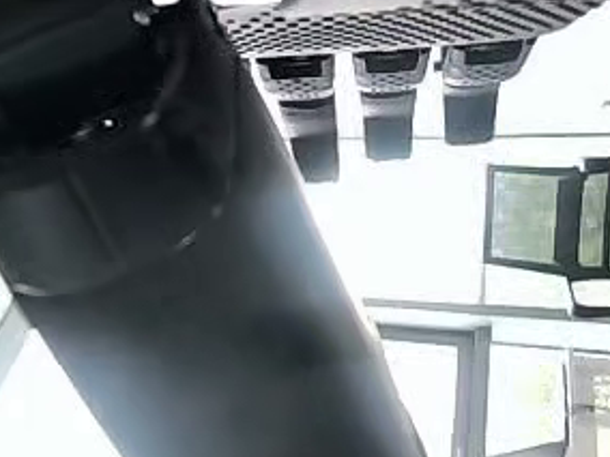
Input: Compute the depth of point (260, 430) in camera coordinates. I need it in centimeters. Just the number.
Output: 7.0
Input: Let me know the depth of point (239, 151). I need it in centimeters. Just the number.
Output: 6.0
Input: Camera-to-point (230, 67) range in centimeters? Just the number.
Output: 6.0
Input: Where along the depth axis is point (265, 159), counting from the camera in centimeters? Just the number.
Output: 6.2
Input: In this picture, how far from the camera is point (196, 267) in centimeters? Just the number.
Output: 6.1
